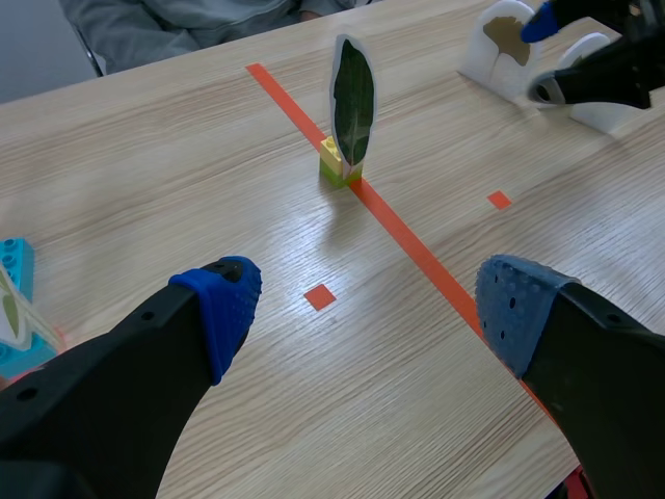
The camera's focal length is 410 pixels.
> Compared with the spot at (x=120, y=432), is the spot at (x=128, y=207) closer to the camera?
no
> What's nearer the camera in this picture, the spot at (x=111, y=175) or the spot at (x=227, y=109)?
the spot at (x=111, y=175)
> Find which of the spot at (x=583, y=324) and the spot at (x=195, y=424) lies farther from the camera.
the spot at (x=195, y=424)
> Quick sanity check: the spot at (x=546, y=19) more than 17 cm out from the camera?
yes
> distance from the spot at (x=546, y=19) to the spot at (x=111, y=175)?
44.8 cm
